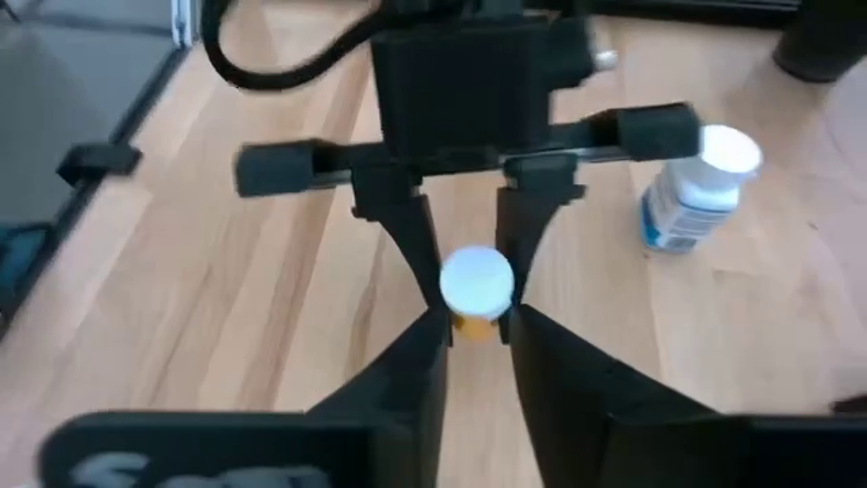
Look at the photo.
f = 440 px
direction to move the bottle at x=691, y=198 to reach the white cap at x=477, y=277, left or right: left
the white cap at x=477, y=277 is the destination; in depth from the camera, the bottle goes closer
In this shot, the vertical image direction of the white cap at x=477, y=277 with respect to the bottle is down.
